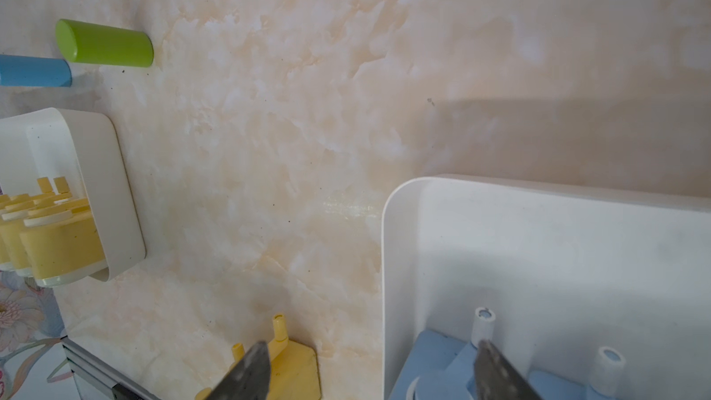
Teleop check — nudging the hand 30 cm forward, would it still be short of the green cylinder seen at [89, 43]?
No
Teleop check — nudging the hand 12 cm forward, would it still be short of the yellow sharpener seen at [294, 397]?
No
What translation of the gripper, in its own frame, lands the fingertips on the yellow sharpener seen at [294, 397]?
6.5 cm left / 16.1 cm down / 8.6 cm forward
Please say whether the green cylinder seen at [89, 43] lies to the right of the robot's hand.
No
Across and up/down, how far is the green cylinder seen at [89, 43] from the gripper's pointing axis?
22.6 cm left / 8.2 cm up
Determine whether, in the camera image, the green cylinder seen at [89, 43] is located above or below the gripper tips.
Above
